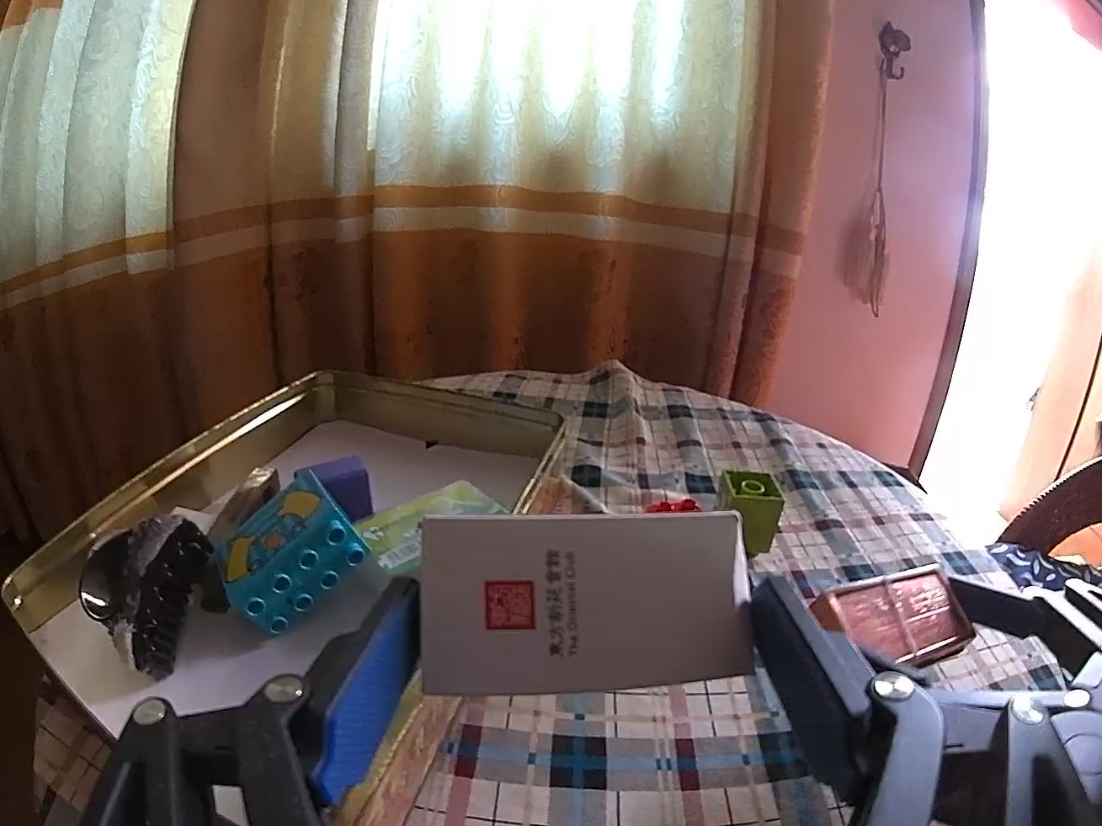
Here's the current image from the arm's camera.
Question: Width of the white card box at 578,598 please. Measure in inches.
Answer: ~1.6 inches

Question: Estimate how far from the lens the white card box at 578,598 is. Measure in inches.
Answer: ~4.3 inches

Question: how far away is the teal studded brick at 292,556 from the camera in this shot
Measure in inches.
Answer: ~7.1 inches

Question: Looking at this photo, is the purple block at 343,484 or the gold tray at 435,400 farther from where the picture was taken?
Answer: the gold tray

